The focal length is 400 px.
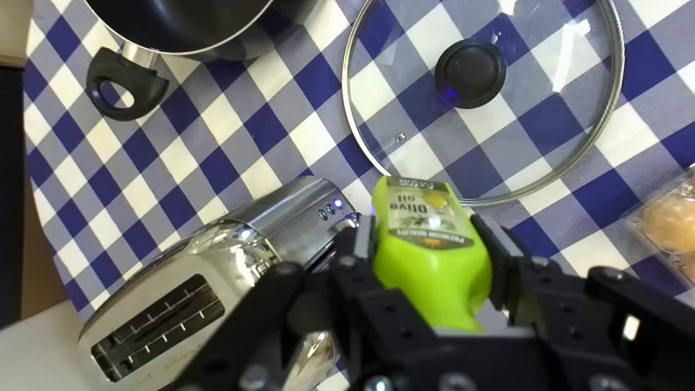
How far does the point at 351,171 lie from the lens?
435mm

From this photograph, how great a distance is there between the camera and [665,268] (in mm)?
368

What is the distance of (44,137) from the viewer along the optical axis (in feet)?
1.80

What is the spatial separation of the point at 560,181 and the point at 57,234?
2.160 ft

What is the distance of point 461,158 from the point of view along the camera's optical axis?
398 millimetres

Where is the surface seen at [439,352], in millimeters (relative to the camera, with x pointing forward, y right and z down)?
(81, 19, 32)

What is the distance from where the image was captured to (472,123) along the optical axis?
38.9 centimetres

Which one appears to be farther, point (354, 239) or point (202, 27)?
point (202, 27)

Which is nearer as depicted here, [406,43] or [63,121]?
[406,43]

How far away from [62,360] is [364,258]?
3.468ft

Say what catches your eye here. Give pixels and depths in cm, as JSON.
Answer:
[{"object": "label", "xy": [428, 209], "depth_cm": 16.5}]

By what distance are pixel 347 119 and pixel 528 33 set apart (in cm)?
18.7

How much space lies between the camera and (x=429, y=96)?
15.57 inches

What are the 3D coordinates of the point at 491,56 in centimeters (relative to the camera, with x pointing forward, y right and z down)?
(32.7, 11.8, -11.4)

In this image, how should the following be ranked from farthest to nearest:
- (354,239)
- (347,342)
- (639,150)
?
(639,150)
(354,239)
(347,342)

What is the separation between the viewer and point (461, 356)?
0.08 meters

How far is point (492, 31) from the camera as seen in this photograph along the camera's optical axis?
14.51 inches

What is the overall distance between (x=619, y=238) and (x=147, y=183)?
0.54 metres
